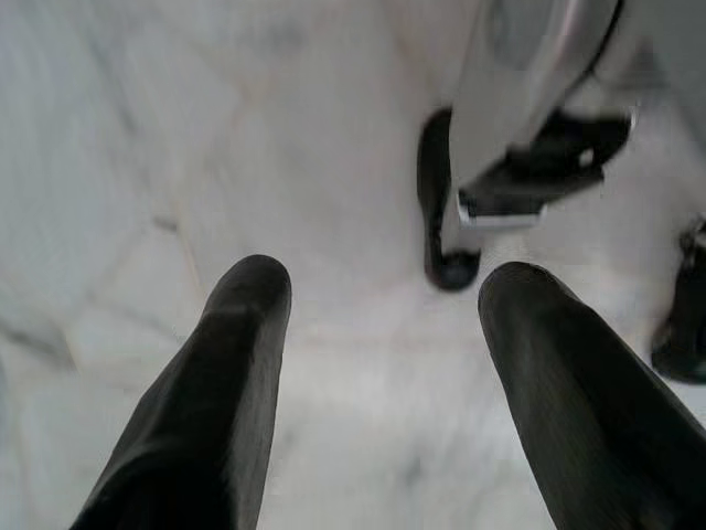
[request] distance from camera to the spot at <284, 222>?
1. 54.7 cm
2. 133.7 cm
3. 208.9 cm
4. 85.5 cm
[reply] 1
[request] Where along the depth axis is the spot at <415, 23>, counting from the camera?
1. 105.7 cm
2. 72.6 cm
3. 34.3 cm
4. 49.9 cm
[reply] 4
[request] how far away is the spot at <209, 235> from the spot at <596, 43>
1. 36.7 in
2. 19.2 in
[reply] 2
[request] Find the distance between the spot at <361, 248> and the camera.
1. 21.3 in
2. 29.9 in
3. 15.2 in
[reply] 1
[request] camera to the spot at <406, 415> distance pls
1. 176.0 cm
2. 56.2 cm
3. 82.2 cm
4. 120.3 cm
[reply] 2
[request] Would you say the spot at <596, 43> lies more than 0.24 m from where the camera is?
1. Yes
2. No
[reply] 2
